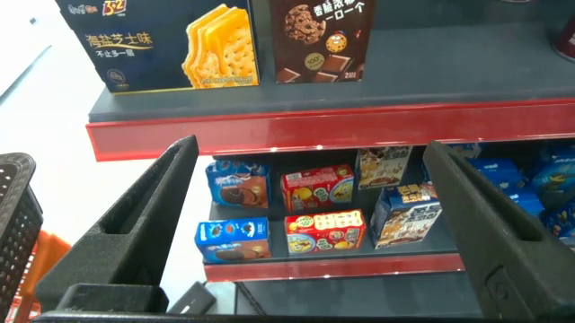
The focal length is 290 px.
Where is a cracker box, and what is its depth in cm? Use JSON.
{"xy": [171, 45], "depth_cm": 25.3}
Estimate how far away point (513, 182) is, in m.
0.549
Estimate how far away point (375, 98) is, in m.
0.274
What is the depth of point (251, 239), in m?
0.506
